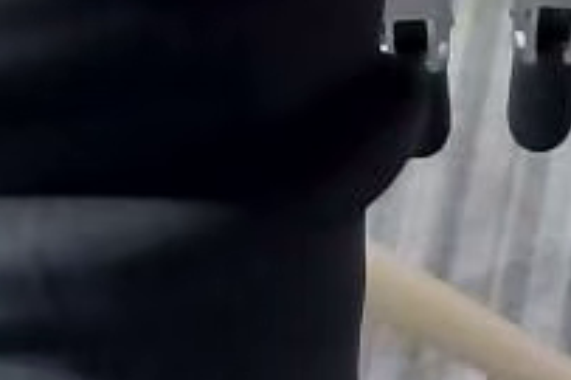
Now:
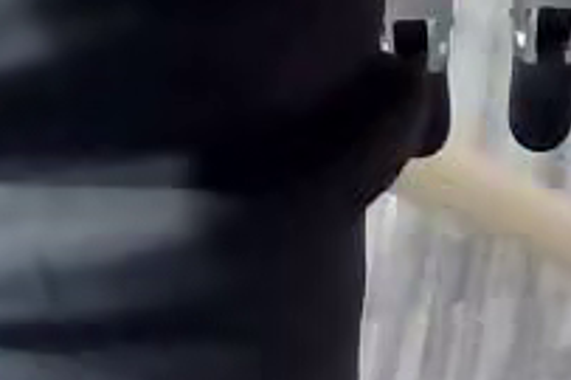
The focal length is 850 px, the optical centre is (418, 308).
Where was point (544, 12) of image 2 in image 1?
on the gripper
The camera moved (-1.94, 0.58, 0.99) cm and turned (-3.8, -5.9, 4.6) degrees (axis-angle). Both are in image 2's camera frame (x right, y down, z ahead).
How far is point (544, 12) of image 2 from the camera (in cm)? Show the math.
In image 1: it moves with the camera, so can't triangulate
Estimated depth ≈ 16.4 cm
